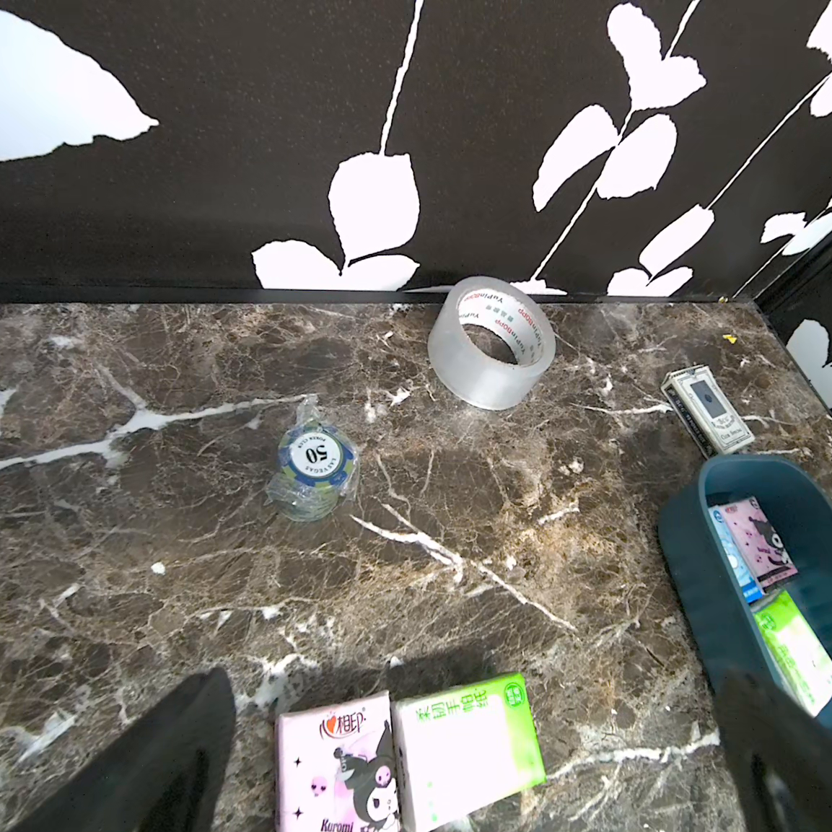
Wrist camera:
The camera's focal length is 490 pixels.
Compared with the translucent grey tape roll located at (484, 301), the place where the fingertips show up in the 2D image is lower.
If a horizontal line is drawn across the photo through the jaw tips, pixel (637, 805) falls below it.
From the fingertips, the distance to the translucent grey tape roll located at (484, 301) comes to 0.361 m.
